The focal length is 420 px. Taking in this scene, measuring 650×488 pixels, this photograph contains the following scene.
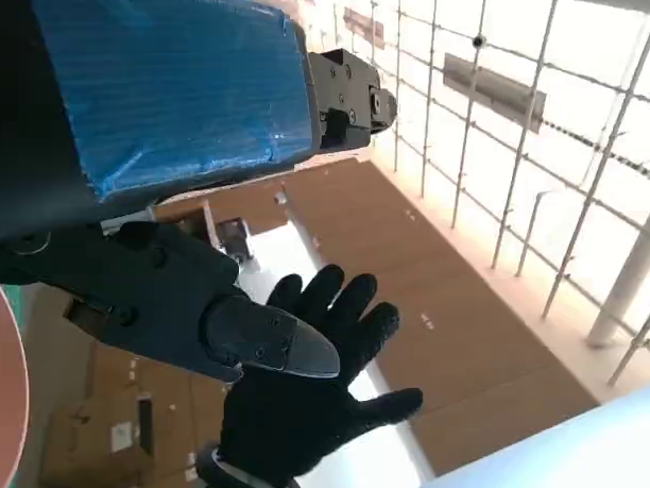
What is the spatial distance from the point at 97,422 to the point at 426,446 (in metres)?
1.260

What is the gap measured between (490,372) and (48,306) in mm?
2118

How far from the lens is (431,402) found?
1.647m

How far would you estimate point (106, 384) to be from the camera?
189.9 cm

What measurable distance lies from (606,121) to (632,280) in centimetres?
72.3

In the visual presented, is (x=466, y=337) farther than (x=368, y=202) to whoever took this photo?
No

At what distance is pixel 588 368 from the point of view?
6.288 ft

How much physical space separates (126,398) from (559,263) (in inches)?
87.86

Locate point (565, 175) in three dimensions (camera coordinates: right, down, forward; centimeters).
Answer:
(124.6, -35.2, 214.8)

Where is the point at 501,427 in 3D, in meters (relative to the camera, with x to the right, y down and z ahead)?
(0.661, 0.688, 1.551)

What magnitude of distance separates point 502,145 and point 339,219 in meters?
1.079

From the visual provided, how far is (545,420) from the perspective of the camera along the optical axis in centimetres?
156.4

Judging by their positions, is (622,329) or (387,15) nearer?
(622,329)

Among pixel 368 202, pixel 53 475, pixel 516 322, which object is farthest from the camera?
pixel 368 202

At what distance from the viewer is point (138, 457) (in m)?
1.539

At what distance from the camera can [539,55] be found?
83.25 inches

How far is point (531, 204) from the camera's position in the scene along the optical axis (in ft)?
7.817

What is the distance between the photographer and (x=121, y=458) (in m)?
1.503

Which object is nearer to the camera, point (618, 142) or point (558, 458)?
point (558, 458)

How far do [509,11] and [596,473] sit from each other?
225.7cm

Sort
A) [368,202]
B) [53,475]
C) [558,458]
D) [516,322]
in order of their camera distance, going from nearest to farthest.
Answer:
1. [558,458]
2. [53,475]
3. [516,322]
4. [368,202]

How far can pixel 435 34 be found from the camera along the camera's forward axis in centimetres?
278.7

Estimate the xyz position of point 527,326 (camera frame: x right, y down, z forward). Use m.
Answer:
(0.926, 0.380, 1.903)
